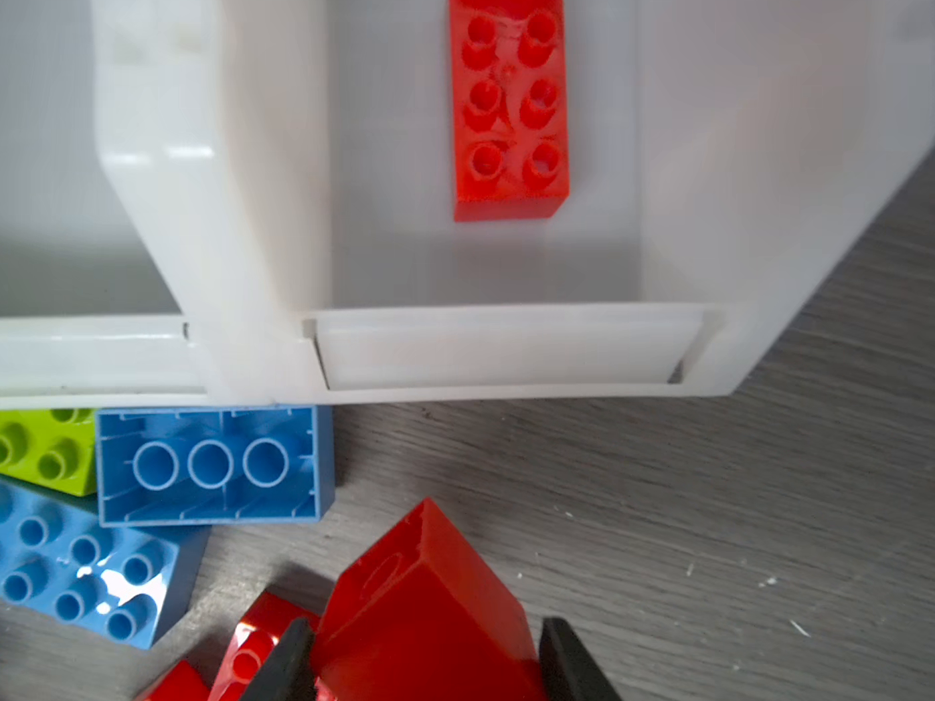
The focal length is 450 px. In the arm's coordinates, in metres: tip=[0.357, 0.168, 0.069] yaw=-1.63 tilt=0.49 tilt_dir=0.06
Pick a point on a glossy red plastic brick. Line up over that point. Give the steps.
Glossy red plastic brick: at (414, 576)
Spot straight below the gripper: (425, 640)
Error right in the image ≈ -0.001 m
Error up in the image ≈ 0.017 m
Image right, in the arm's axes = (cos(yaw), sin(yaw)) = (cos(-1.63), sin(-1.63)) = (-0.059, -0.998)
Image up, in the arm's axes = (-sin(yaw), cos(yaw)) = (0.998, -0.059)
Move = error right × image right + error up × image up = -0.001 × (-0.059, -0.998) + 0.017 × (0.998, -0.059) = (0.017, 0.000) m
New position = tip + move = (0.357, 0.168) + (0.017, 0.000) = (0.374, 0.168) m
Distance to move = √(0.017² + 0.000²) = 0.017 m
Lined up before moving (within 0.02 m)? 0.017 < 0.02, so yes
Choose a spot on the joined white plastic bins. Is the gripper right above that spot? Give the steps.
Joined white plastic bins: at (511, 354)
Spot straight below the gripper: (425, 640)
Error right in the image ≈ 0.021 m
Error up in the image ≈ 0.057 m
Image right, in the arm's axes = (cos(yaw), sin(yaw)) = (cos(-1.63), sin(-1.63)) = (-0.059, -0.998)
Image up, in the arm's axes = (-sin(yaw), cos(yaw)) = (0.998, -0.059)
Move = error right × image right + error up × image up = 0.021 × (-0.059, -0.998) + 0.057 × (0.998, -0.059) = (0.056, -0.024) m
New position = tip + move = (0.357, 0.168) + (0.056, -0.024) = (0.413, 0.144) m
Distance to move = √(0.056² + (-0.024)²) = 0.061 m
Lined up (within 0.02 m)? 0.061 ≥ 0.02, so no
